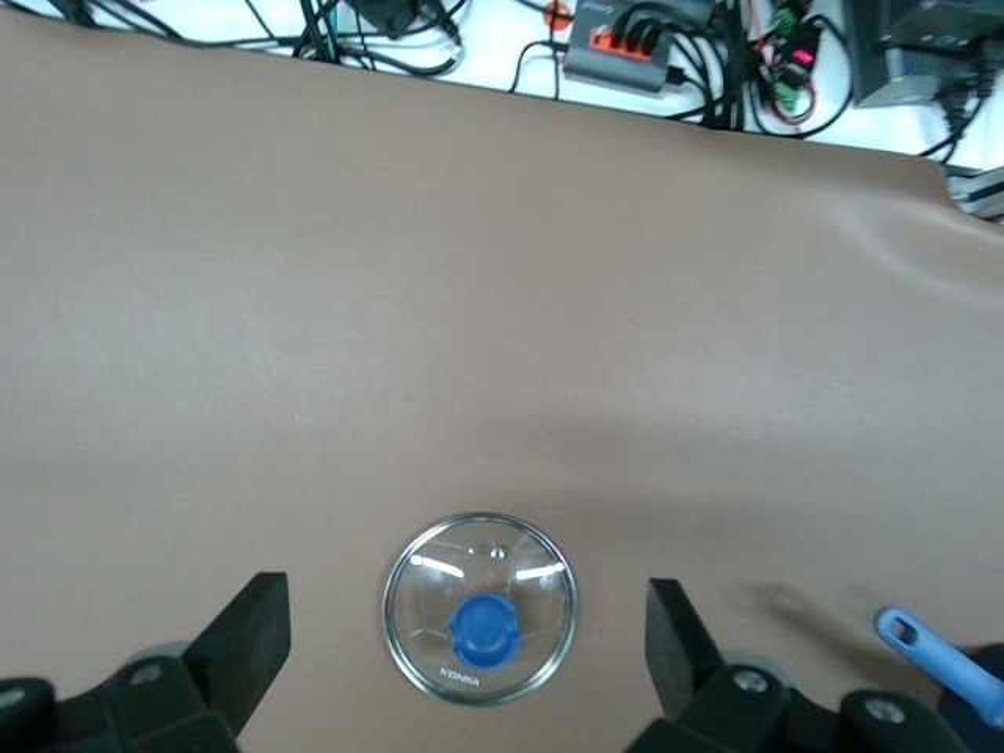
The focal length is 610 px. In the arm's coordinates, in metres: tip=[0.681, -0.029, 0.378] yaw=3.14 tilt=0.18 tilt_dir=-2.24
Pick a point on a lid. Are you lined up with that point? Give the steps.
Lid: pixel (480, 628)
Going straight down, the gripper lands at: (448, 477)
Gap right in the image ~ 0.023 m
Gap up in the image ~ -0.118 m
Image right, in the arm's axes = (cos(yaw), sin(yaw)) = (cos(3.14), sin(3.14)) = (-1.000, 0.002)
Image up, in the arm's axes = (-sin(yaw), cos(yaw)) = (-0.002, -1.000)
Move = gap right * image right + gap up * image up = 0.023 * (-1.000, 0.002) + (-0.118) * (-0.002, -1.000) = (-0.023, 0.118) m
Goal = tip + move = (0.681, -0.029) + (-0.023, 0.118) = (0.658, 0.089) m
Distance to move = sqrt((-0.023)**2 + 0.118**2) = 0.120 m
Lined up (within 0.02 m)? 0.120 >= 0.02, so no
